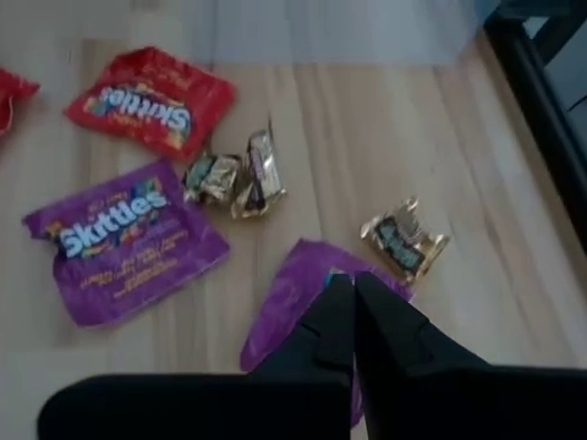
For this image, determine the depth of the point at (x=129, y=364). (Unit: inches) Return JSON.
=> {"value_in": 7.4}
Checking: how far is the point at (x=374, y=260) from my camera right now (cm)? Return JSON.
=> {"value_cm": 23.2}
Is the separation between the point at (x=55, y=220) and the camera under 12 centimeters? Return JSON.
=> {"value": false}
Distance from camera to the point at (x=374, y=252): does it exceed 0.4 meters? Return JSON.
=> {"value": false}
